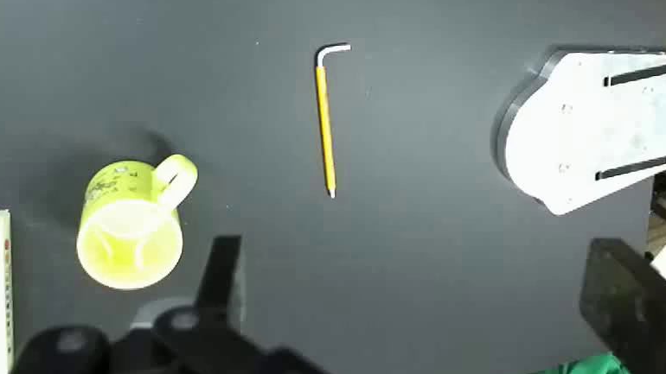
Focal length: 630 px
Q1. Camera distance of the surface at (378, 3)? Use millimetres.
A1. 610

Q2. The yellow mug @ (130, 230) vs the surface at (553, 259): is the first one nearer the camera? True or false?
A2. true

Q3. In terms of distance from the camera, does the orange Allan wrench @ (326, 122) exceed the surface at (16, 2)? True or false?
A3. true

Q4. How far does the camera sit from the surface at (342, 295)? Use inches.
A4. 28.9

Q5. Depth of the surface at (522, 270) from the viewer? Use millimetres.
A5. 799

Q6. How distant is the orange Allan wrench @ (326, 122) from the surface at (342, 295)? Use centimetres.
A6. 21.4

